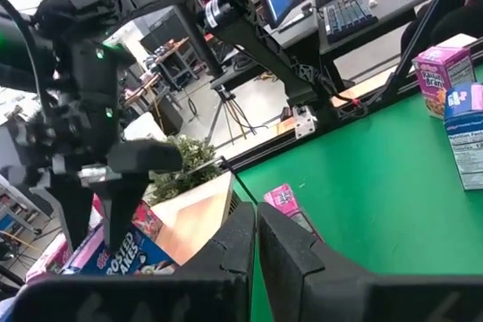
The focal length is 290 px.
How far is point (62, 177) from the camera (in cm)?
29.0
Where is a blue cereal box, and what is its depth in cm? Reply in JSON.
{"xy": [468, 111], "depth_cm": 33.1}
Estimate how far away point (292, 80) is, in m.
0.60
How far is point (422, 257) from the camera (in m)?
0.36
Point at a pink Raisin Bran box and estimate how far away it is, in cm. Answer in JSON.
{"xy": [442, 63], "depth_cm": 43.8}
